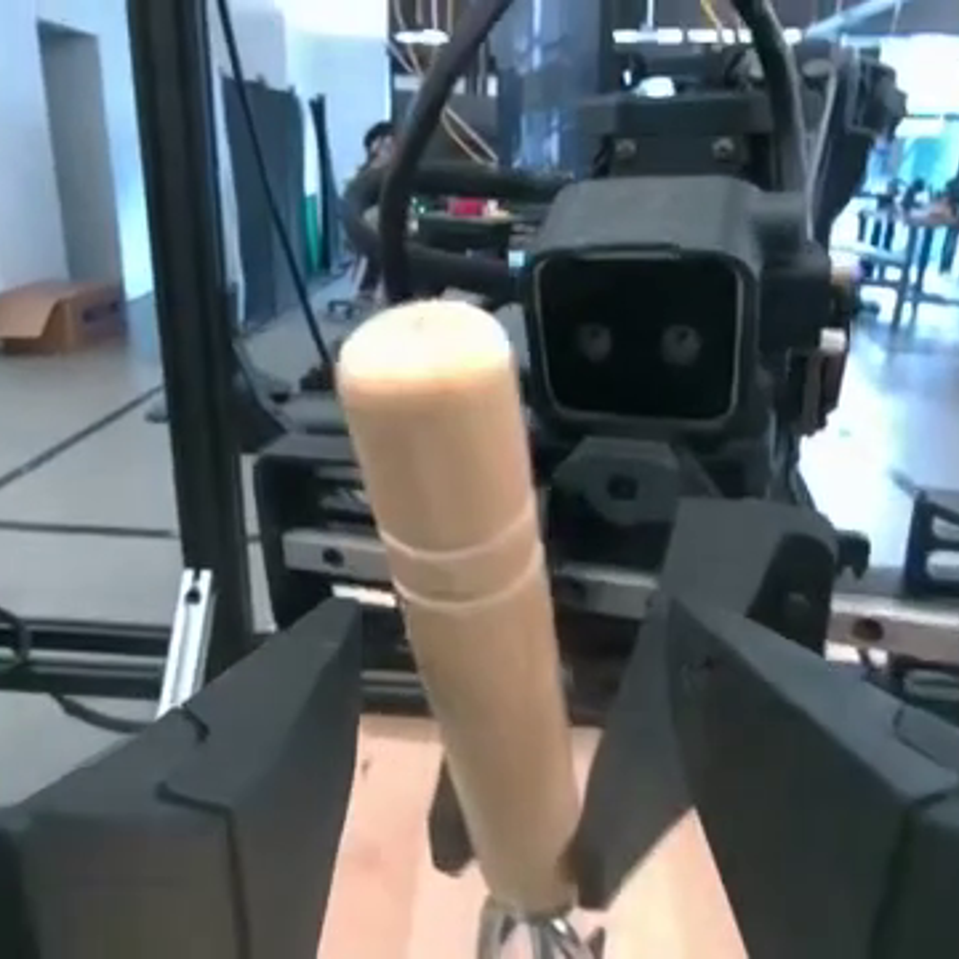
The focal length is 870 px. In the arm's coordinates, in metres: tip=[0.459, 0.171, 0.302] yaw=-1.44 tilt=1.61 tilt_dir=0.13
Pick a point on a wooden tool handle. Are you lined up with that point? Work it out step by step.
Wooden tool handle: at (430, 395)
Where the gripper would land if lowered vertically: (515, 756)
Gap right in the image ~ -0.012 m
Gap up in the image ~ -0.012 m, after correcting for the viewing angle (in raw pixels, the point is above the landing spot)
Image right, in the arm's axes = (cos(yaw), sin(yaw)) = (cos(-1.44), sin(-1.44)) = (0.130, -0.991)
Image up, in the arm's axes = (-sin(yaw), cos(yaw)) = (0.991, 0.130)
Move = gap right * image right + gap up * image up = -0.012 * (0.130, -0.991) + (-0.012) * (0.991, 0.130) = (-0.013, 0.010) m
New position = tip + move = (0.459, 0.171) + (-0.013, 0.010) = (0.446, 0.181) m
Length of the move = sqrt((-0.013)**2 + 0.010**2) = 0.016 m
Lined up (within 0.02 m)? 0.016 < 0.02, so yes
